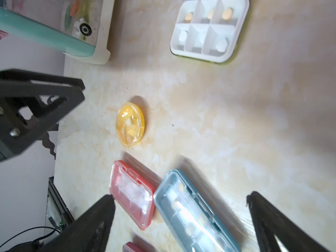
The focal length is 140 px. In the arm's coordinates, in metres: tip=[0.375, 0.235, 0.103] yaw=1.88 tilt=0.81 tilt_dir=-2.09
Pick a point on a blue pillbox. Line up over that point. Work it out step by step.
Blue pillbox: at (193, 214)
Going straight down, the gripper lands at: (227, 175)
Offset right in the picture ≈ -0.038 m
Offset up in the picture ≈ -0.046 m
Picture right, in the arm's axes = (cos(yaw), sin(yaw)) = (cos(1.88), sin(1.88)) = (-0.304, 0.953)
Picture up, in the arm's axes = (-sin(yaw), cos(yaw)) = (-0.953, -0.304)
Move = offset right * picture right + offset up * picture up = -0.038 * (-0.304, 0.953) + (-0.046) * (-0.953, -0.304) = (0.055, -0.022) m
New position = tip + move = (0.375, 0.235) + (0.055, -0.022) = (0.430, 0.213) m
Length of the move = sqrt(0.055^2 + (-0.022)^2) = 0.059 m
Lined up before the move (within 0.02 m)? 0.059 >= 0.02, so no
